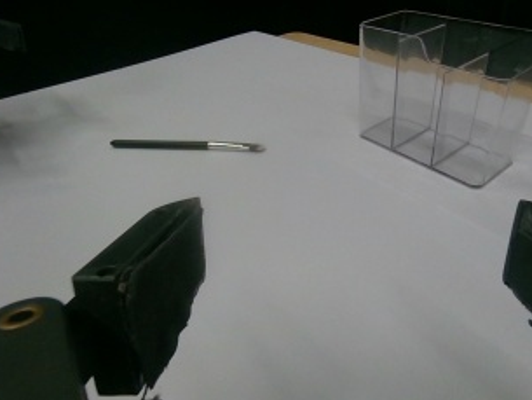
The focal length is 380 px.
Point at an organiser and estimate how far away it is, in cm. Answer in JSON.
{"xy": [449, 68], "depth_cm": 25.9}
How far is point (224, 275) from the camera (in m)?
0.237
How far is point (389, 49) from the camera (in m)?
0.289
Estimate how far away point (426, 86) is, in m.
0.278
